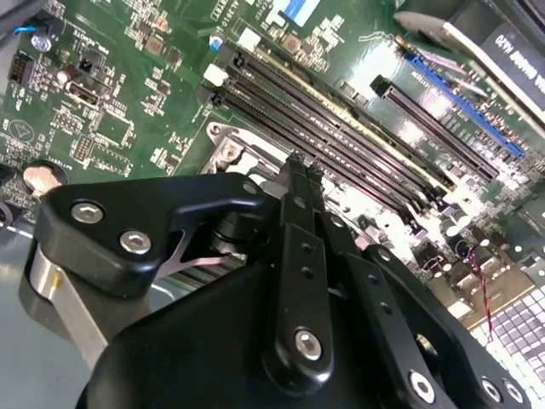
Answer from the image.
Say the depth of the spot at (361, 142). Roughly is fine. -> The depth is 0.19 metres.
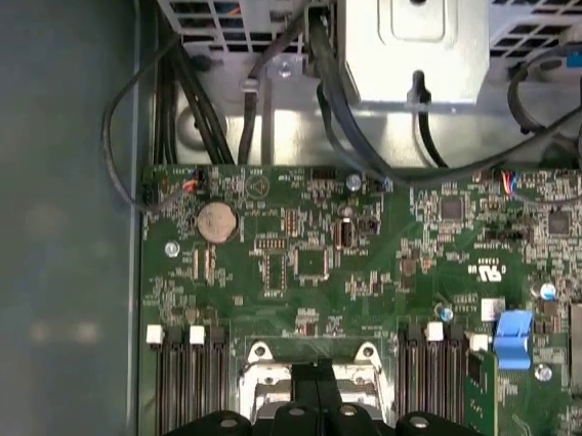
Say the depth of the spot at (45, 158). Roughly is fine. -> The depth is 0.13 metres.
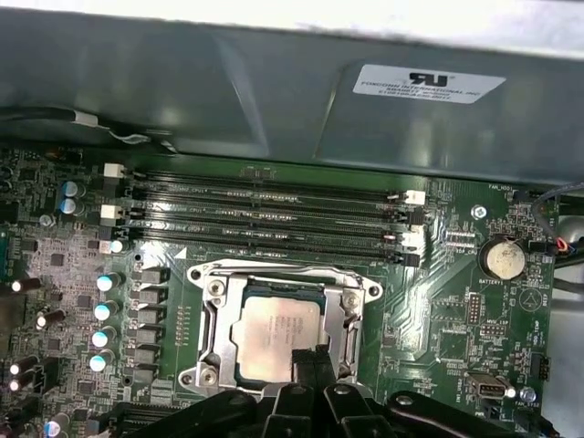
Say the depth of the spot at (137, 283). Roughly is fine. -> The depth is 0.19 metres.
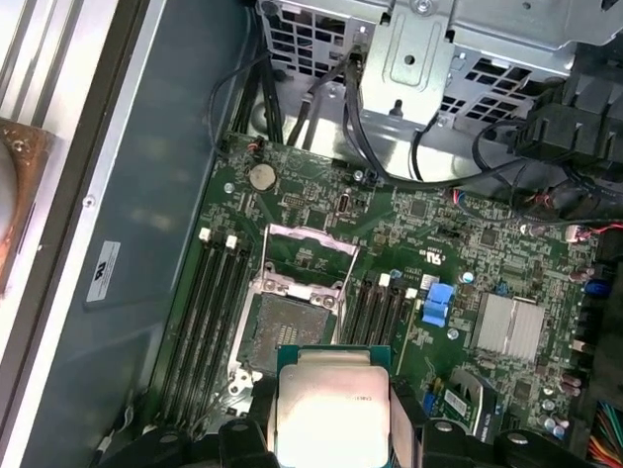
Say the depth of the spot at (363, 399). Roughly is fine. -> The depth is 0.15 metres.
